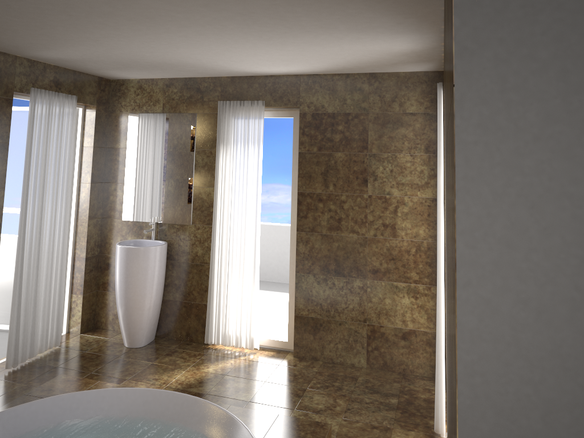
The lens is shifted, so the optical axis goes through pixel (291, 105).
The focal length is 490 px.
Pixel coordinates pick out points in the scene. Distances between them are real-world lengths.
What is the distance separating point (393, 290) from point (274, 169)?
15397mm

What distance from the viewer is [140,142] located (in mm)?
4978

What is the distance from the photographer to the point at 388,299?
13.5ft

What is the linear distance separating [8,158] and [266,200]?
14.6 meters

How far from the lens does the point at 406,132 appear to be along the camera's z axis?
167 inches

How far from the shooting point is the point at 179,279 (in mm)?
4689

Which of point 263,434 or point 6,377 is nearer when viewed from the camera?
point 263,434

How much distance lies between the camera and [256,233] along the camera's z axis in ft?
14.7

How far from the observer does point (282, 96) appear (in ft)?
15.1

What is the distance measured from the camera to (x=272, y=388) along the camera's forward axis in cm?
370

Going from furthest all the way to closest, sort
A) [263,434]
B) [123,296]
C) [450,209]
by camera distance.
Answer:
[123,296]
[263,434]
[450,209]

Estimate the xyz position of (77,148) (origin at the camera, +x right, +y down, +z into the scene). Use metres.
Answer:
(-2.14, 0.43, 4.92)

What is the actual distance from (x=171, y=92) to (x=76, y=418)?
2.81 m

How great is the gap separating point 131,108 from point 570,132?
499 centimetres

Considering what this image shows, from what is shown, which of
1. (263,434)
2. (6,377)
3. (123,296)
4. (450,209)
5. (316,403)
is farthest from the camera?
(123,296)

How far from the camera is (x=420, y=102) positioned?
4225mm

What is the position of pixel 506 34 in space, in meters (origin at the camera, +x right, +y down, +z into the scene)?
(0.21, -0.07, 0.48)

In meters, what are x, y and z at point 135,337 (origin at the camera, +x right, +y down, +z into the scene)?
(-1.39, 2.06, 4.39)

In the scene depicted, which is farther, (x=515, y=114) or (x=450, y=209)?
(x=450, y=209)

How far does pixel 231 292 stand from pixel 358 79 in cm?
225

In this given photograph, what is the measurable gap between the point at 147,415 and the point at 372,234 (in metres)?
2.12

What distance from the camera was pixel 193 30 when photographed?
3.09 meters

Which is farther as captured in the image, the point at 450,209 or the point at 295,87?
the point at 295,87
